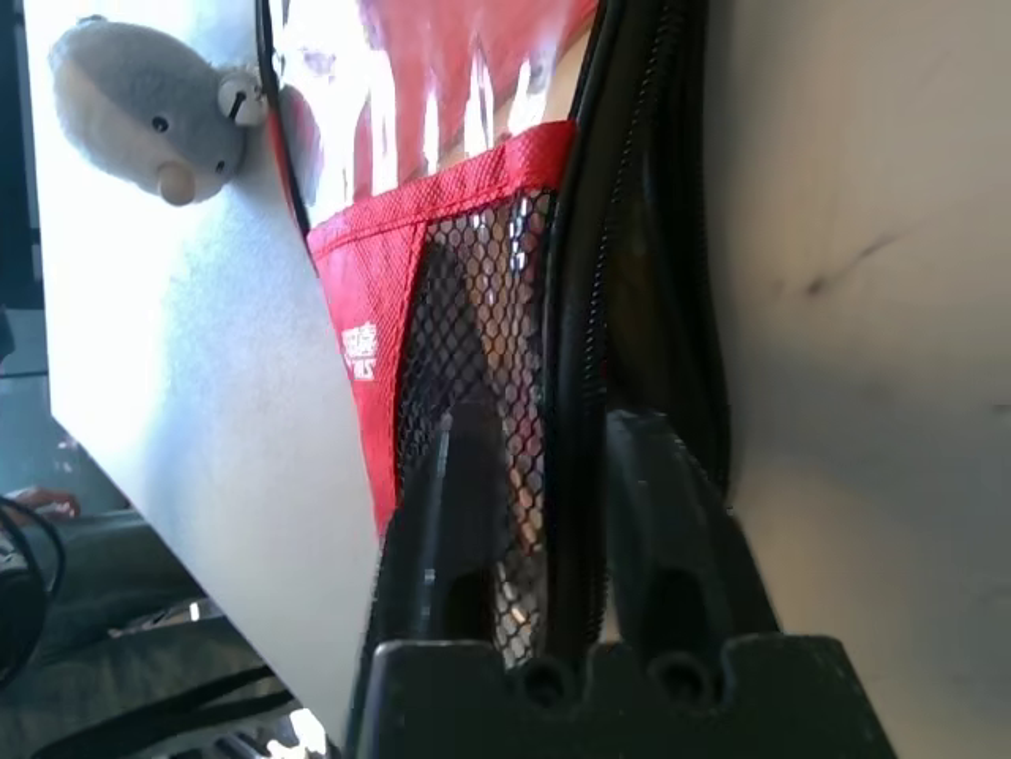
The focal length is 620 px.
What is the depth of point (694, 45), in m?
0.132
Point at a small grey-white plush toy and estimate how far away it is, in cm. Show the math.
Position in the image: (152, 114)
Opposite edges: (113, 174), (179, 41)
Span in the image = sqrt((179 - 113)^2 + (174 - 41)^2) = 148 px
True span ≈ 6.4 cm
Depth = focal length * true span / span in the image = 620 * 6.4 / 148 = 26.8 cm
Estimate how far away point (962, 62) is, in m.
0.103
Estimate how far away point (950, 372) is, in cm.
10.6
